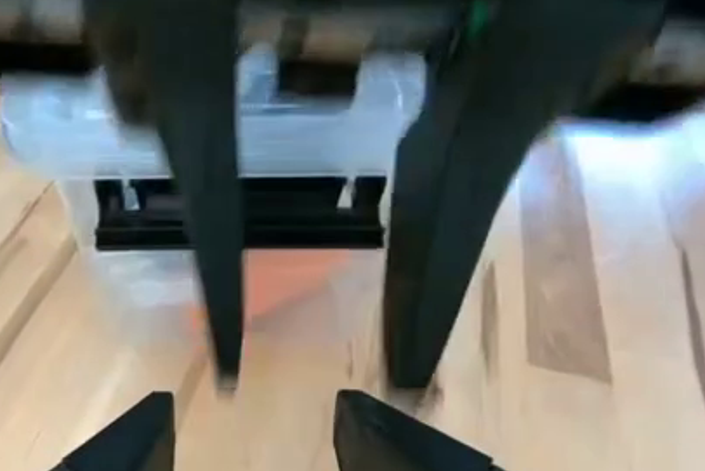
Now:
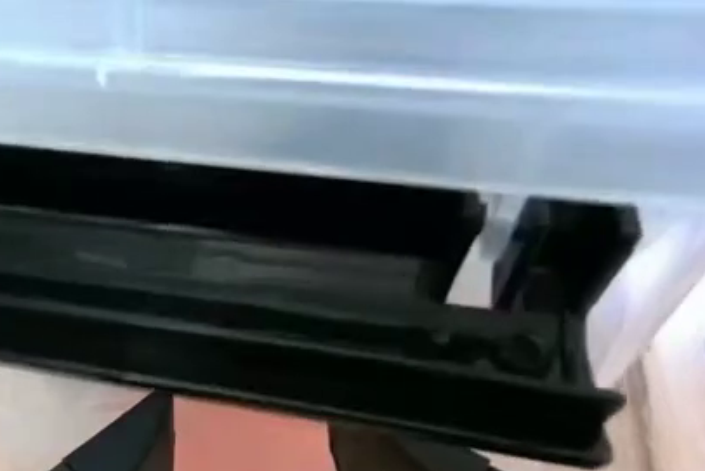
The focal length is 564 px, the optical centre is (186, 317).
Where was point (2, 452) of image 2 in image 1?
[29, 394]
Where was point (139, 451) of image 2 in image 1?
on the gripper
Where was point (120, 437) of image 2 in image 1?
on the gripper
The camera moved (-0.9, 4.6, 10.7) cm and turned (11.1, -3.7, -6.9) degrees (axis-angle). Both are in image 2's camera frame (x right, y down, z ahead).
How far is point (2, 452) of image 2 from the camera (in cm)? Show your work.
Same point in image 1: (29, 394)
Lens distortion: small
Corrected for the turn = (29, 394) rotated by (-11.1, 3.7, 6.9) degrees = (47, 489)
Shift in x = 47 - 2 = 45 px
Pixels from centre = 47 - 186 = -139 px
Depth = (focal length * move right - pixels from centre * move ahead) / shift = (564 * (-0.9) - (-139) * 10.7) / 45 = (-507.6 - (-1487.3)) / 45 = 979.7 / 45 = 21.8 cm
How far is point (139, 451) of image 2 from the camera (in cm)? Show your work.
Same point in image 1: it moves with the camera, so can't triangulate
Depth: about 7.6 cm
